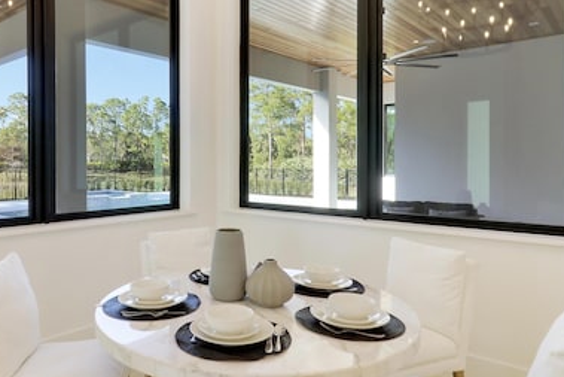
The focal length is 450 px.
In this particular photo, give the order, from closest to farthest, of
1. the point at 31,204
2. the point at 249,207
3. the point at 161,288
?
the point at 161,288, the point at 31,204, the point at 249,207

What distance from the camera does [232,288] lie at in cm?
170

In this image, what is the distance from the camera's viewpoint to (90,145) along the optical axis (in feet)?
9.97

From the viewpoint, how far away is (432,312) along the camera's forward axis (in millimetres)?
2218

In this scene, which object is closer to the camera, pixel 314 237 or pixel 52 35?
pixel 52 35

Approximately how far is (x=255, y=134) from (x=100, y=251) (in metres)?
1.61

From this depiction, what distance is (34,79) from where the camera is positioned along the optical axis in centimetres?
262

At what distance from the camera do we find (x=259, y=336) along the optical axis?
1.37 metres

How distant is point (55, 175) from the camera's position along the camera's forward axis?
279cm

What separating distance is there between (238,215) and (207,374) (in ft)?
8.60

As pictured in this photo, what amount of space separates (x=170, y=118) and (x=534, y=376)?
299 cm

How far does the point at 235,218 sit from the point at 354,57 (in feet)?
5.20

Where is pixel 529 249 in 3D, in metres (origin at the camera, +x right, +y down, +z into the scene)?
(1.28, 0.32, 2.61)

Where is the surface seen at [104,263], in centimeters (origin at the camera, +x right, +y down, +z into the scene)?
(-125, 52, 301)

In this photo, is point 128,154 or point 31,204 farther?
point 128,154

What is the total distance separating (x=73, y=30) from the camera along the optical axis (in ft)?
9.46

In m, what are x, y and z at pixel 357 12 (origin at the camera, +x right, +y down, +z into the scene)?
(0.51, -1.23, 3.19)

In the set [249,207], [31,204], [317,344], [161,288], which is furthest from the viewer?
[249,207]

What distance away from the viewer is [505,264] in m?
2.68

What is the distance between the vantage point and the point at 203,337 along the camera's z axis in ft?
4.41

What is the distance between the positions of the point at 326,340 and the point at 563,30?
2.18 metres

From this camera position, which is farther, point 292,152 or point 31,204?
point 292,152

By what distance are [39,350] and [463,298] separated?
1.86m
